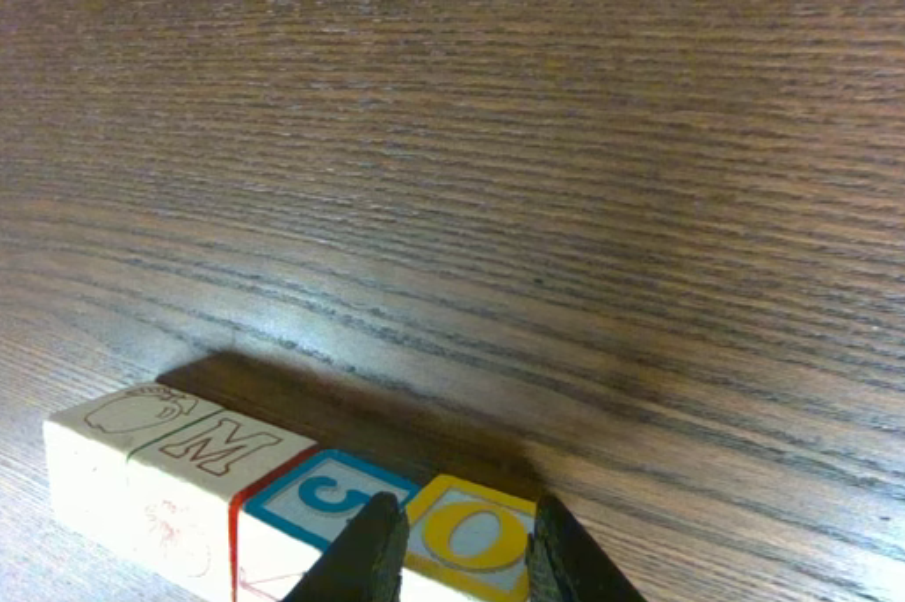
The lateral offset of the blue-framed block seen at (324, 499) from the gripper fingertips is 2.9cm left.
Along the gripper's pointing direction, the blue-framed block seen at (324, 499) lies ahead of the fingertips by 2.0cm.
